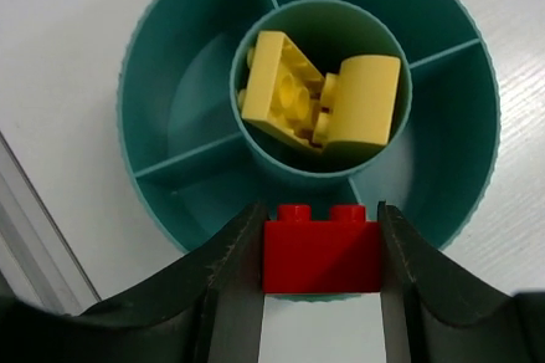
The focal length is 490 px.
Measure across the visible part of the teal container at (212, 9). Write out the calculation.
Physical span ~ 14.8 cm
Edges: (119, 90), (495, 86)
Span in pixels = sqrt((495 - 119)**2 + (90 - 86)**2) = 376 px
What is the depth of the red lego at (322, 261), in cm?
12.8
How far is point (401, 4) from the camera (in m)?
0.222
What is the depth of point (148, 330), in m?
0.056
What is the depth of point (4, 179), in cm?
26.0
